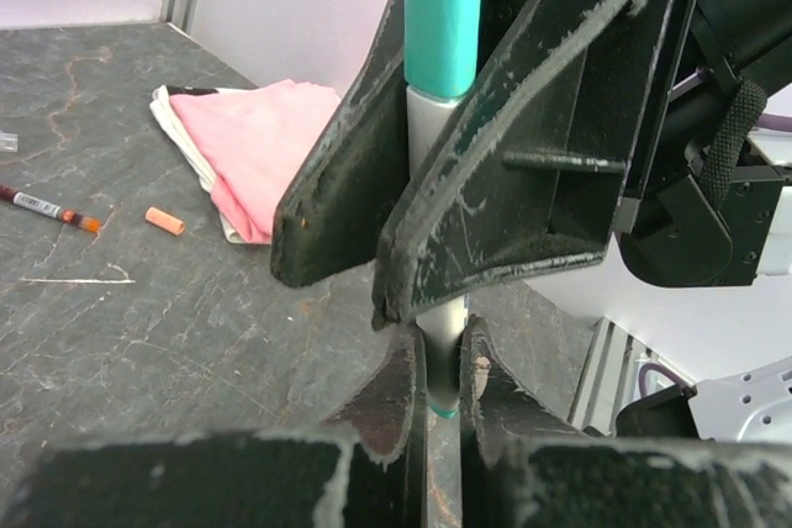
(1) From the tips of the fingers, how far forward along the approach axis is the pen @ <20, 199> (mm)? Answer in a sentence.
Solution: The approach-axis offset between the TCP and the pen @ <20, 199> is 217 mm.
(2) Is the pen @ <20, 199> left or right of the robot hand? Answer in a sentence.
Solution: Compared with the jaws, the pen @ <20, 199> is off to the left.
